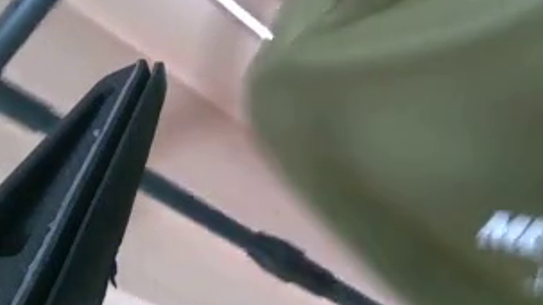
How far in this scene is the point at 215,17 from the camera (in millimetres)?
674

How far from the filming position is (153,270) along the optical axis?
0.836m

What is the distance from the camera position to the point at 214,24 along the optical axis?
67.5cm

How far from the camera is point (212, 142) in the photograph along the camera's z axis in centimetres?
77.2

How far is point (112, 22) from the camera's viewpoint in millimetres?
660

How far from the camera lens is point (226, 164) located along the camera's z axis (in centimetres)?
79.1
